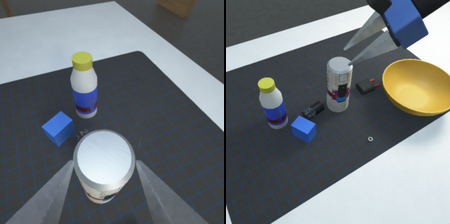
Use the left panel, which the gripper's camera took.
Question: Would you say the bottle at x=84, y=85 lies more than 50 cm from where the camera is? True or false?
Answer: false

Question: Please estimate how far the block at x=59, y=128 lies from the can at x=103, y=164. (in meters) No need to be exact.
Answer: about 0.15 m

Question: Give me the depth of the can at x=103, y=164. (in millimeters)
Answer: about 116 mm

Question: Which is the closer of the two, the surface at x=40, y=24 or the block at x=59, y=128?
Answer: the block at x=59, y=128

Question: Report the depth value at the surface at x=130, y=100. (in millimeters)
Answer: about 339 mm

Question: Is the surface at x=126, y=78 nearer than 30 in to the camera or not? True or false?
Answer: true

